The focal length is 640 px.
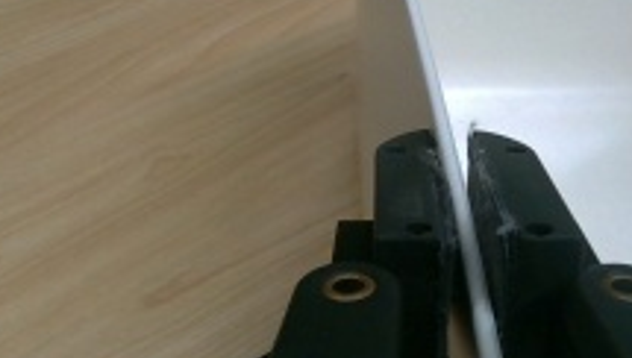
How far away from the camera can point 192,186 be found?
0.926 feet

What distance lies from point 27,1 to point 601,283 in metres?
0.38

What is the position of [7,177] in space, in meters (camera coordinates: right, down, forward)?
(-0.131, -0.001, 0.289)

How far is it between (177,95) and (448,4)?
138 mm

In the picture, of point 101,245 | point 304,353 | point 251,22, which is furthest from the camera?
point 251,22

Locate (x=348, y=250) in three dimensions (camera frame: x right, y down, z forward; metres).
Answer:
(0.005, 0.010, 0.088)

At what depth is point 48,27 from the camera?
14.24 inches

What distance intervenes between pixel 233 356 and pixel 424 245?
0.543 feet

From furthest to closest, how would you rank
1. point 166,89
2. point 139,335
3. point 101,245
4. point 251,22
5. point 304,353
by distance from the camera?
point 251,22
point 166,89
point 101,245
point 139,335
point 304,353

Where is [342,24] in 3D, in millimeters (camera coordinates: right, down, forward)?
(15, -87, 358)

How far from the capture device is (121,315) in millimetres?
242

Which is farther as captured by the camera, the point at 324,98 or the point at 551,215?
the point at 324,98

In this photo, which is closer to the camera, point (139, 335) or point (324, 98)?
point (139, 335)

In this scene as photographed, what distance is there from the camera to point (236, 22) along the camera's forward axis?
1.186 feet

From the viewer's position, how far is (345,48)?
34.3cm

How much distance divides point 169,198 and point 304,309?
0.22m

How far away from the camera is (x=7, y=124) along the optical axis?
0.31 metres

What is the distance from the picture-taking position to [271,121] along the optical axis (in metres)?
0.31

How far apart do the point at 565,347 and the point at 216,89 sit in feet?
0.89

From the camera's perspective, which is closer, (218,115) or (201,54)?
(218,115)

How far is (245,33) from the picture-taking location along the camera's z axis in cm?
35.4

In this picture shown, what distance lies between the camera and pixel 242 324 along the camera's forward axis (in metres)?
0.24

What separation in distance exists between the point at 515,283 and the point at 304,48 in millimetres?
284
